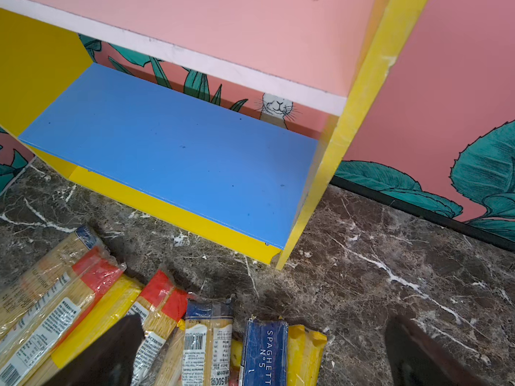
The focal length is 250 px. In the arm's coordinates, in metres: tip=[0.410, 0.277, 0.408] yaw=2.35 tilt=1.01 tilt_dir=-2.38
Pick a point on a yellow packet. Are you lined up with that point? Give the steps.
Yellow packet: at (305, 342)
Where the gripper would land if lowered straight down: (256, 340)
Offset right in the picture ≈ 0.083 m
Offset up in the picture ≈ 0.001 m
Picture right, in the arm's axes = (cos(yaw), sin(yaw)) = (cos(2.35), sin(2.35)) = (-0.703, 0.711)
Picture up, in the arm's axes = (-sin(yaw), cos(yaw)) = (-0.711, -0.703)
Move = offset right · picture right + offset up · picture up = 0.083 · (-0.703, 0.711) + 0.001 · (-0.711, -0.703) = (-0.059, 0.058) m
New position = tip + move = (0.410, 0.277) + (-0.059, 0.058) = (0.351, 0.335) m
Length of the move = √((-0.059)² + 0.058²) = 0.083 m
Lined up (within 0.02 m)? 0.083 ≥ 0.02, so no
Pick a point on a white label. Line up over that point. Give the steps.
White label: at (196, 334)
Where the gripper would land if lowered straight down: (256, 340)
Offset right in the picture ≈ -0.090 m
Offset up in the picture ≈ 0.007 m
Picture right, in the arm's axes = (cos(yaw), sin(yaw)) = (cos(2.35), sin(2.35)) = (-0.703, 0.711)
Picture up, in the arm's axes = (-sin(yaw), cos(yaw)) = (-0.711, -0.703)
Move = offset right · picture right + offset up · picture up = -0.090 · (-0.703, 0.711) + 0.007 · (-0.711, -0.703) = (0.058, -0.069) m
New position = tip + move = (0.410, 0.277) + (0.058, -0.069) = (0.468, 0.208) m
Length of the move = √(0.058² + (-0.069)²) = 0.090 m
Lined up to begin with (within 0.02 m)? 0.090 ≥ 0.02, so no
